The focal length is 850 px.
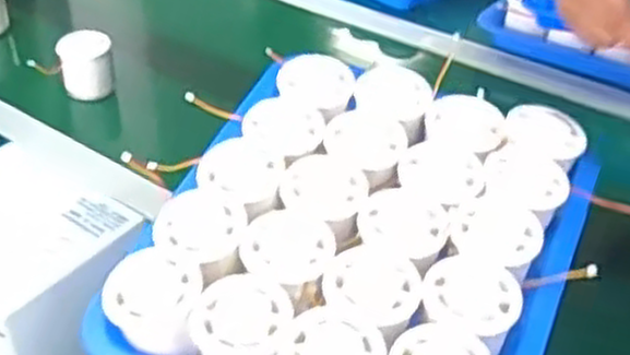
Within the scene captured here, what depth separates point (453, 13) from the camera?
3.580 feet

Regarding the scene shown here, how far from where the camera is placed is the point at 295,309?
19.26 inches

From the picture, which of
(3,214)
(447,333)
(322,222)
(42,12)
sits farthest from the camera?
(42,12)

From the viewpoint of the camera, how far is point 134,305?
0.483 m

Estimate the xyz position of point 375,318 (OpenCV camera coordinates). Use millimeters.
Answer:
(35, 81, 488)

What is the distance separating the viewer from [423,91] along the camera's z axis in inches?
25.35

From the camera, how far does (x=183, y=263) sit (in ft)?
1.666

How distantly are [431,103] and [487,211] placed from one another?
0.110m

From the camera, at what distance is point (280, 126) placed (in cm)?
60.5

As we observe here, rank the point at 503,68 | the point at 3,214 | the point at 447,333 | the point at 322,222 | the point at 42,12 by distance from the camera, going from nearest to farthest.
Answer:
the point at 447,333, the point at 322,222, the point at 3,214, the point at 503,68, the point at 42,12

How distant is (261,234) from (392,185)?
0.334 feet

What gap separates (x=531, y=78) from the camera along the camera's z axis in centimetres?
101.1

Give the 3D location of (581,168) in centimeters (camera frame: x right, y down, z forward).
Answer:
(19.5, -0.6, 63.5)

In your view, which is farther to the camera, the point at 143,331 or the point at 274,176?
the point at 274,176

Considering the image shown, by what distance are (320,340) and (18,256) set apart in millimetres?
233

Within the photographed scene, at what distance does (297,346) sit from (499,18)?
67.8 cm

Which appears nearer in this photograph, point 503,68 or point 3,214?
point 3,214

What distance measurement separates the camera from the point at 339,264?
0.520m

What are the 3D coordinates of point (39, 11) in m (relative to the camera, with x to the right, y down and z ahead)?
(-0.484, -0.291, 1.490)

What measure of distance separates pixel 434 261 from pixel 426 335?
0.061 metres

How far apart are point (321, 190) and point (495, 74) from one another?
523mm

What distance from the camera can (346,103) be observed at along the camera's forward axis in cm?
64.0

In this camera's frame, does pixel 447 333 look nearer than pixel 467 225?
Yes
